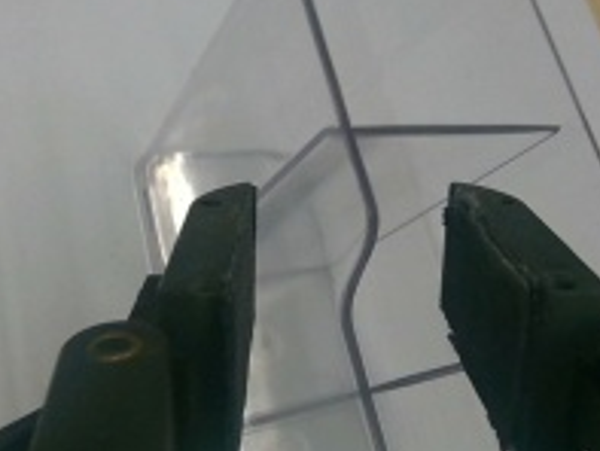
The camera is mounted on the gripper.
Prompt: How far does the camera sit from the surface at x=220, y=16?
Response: Roughly 23.8 centimeters.

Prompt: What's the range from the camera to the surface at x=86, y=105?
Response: Its depth is about 20.0 centimeters.

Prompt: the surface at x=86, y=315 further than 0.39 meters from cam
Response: no

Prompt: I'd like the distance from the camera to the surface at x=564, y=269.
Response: It's about 7.8 centimeters away.

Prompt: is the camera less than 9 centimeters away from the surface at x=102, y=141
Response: no

